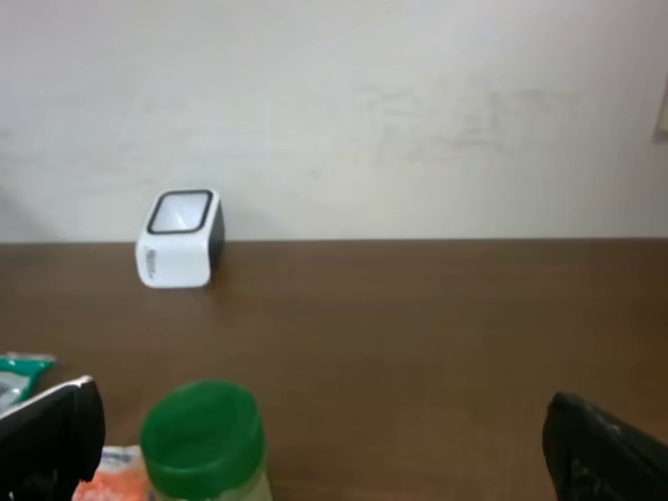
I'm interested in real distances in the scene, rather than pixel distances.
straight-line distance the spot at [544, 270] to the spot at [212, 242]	405 mm
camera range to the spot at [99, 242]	690 mm
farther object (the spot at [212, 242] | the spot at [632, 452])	the spot at [212, 242]
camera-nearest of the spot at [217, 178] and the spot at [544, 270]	the spot at [544, 270]
